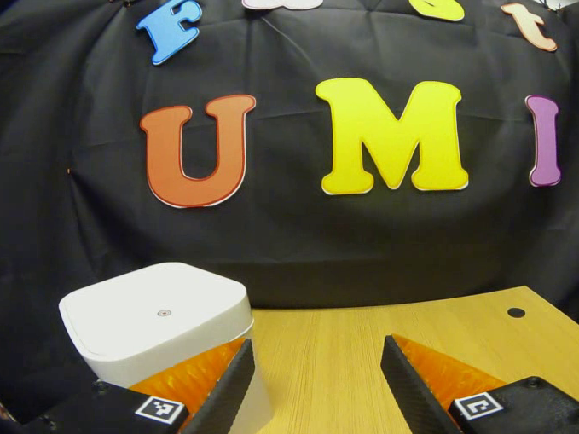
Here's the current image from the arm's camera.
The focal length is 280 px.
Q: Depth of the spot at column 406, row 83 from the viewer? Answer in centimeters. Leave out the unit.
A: 52
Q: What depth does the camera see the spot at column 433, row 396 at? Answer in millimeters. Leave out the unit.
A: 70
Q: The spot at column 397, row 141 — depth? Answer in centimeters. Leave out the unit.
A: 53
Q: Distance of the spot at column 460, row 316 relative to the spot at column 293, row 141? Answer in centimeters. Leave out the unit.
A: 63
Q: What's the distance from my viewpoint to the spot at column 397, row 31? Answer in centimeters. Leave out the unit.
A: 50
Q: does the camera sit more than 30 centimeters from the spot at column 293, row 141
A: yep
